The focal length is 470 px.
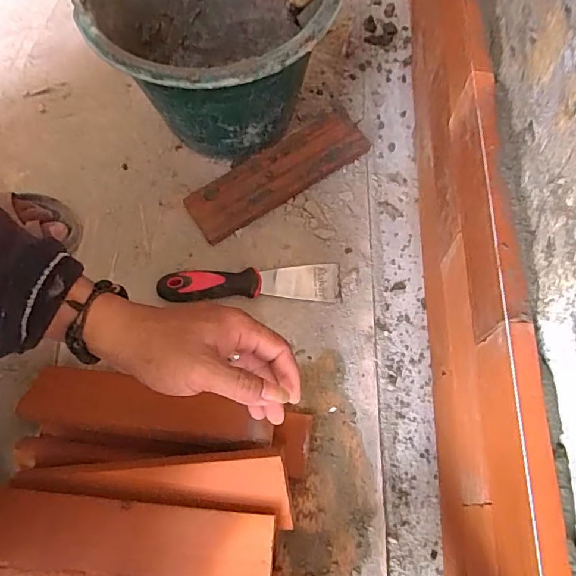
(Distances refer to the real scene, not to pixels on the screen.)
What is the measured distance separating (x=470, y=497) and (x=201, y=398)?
24.0 cm

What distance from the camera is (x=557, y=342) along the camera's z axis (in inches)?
12.11

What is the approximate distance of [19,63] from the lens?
0.686 metres

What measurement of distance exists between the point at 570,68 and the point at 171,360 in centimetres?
30.9

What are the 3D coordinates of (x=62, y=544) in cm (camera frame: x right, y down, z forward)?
(-16.6, 18.9, 32.8)

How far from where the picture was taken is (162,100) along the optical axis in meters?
0.513

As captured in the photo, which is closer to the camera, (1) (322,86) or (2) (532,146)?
(2) (532,146)

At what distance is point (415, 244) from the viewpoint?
0.563m

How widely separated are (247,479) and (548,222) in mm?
282

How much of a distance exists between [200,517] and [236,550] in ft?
0.118

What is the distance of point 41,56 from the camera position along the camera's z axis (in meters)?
0.690

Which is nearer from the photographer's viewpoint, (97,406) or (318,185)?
(97,406)

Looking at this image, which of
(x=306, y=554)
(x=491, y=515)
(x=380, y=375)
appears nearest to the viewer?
(x=491, y=515)

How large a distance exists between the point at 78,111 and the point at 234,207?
27.7 cm

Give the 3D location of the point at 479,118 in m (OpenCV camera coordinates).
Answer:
(0.158, -0.138, 0.400)

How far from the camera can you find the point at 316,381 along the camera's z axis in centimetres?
48.1

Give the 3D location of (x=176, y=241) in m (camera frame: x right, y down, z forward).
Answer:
(-0.132, -0.052, 0.555)

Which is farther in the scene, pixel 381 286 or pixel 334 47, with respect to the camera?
pixel 334 47

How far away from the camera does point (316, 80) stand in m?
0.666

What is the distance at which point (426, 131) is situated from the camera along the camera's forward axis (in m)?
0.573

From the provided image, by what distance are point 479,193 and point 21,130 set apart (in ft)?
1.920

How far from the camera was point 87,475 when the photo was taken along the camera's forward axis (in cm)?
36.2

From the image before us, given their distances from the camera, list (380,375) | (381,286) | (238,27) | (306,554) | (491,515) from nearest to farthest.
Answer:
(491,515), (306,554), (380,375), (381,286), (238,27)
